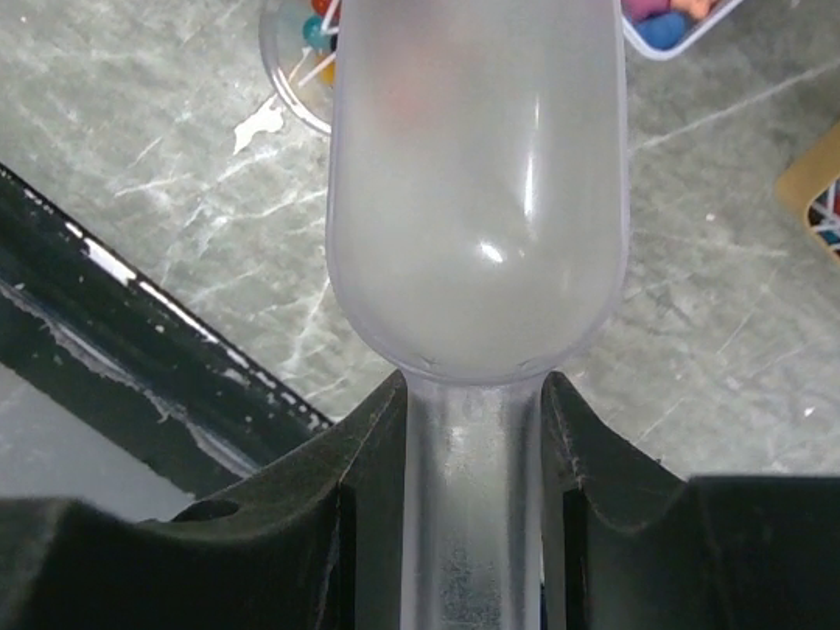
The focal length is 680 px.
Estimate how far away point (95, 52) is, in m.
0.35
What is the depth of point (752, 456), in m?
0.41
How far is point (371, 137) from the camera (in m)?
0.13
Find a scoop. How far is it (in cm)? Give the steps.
Pixel: (478, 150)
Edge pixels: (338, 298), (618, 298)
Apparent size = 618 - 338 = 280 px
True size ≈ 5.4 cm
Distance from the camera = focal length · true size / apparent size = 680 · 5.4 / 280 = 13.1 cm
